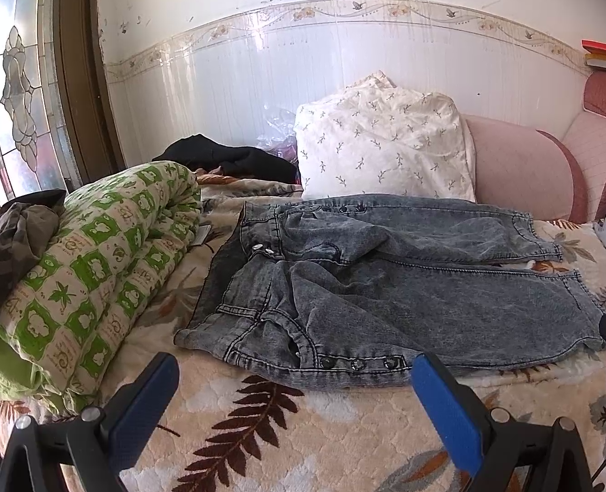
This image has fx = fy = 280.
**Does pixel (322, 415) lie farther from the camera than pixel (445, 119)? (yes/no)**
no

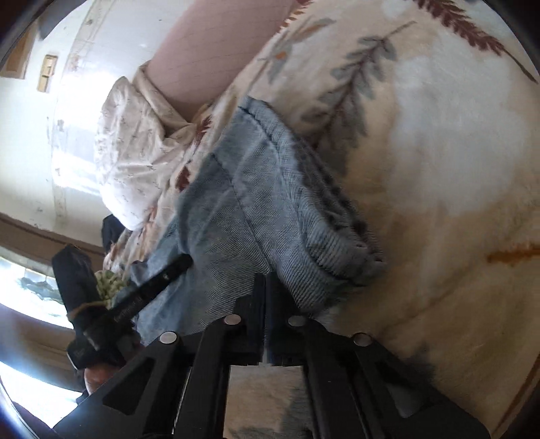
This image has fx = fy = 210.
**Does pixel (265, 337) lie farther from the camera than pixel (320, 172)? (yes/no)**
no

